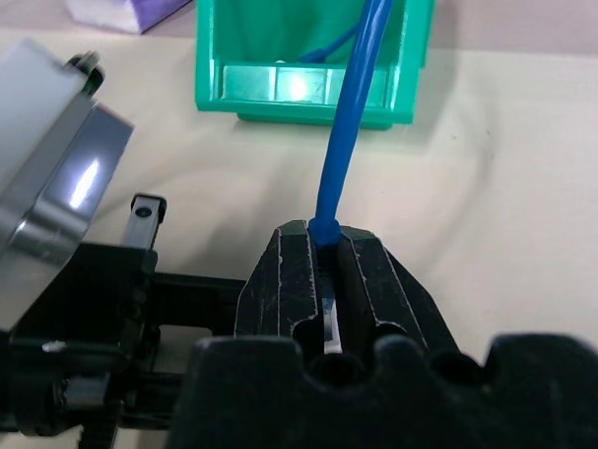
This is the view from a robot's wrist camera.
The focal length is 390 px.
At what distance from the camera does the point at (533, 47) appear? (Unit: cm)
24.8
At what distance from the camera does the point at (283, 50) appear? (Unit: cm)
28.4
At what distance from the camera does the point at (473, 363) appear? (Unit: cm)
6.3
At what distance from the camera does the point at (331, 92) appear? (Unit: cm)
18.9
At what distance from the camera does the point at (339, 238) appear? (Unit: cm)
9.7
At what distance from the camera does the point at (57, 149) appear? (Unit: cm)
7.5
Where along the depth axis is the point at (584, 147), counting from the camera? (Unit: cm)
18.9
